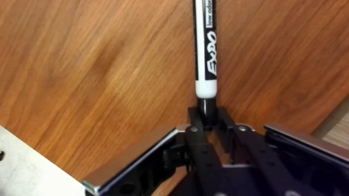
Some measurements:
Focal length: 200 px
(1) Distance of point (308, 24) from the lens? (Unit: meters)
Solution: That's 0.149 m.
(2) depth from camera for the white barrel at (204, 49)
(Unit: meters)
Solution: Close to 0.145 m.
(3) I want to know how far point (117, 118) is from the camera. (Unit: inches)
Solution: Looks like 7.2 in.
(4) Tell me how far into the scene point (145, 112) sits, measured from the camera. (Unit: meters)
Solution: 0.178 m, roughly.
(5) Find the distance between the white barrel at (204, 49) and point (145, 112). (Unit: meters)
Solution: Estimated: 0.076 m.
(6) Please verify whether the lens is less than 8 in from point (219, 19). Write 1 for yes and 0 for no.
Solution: 1
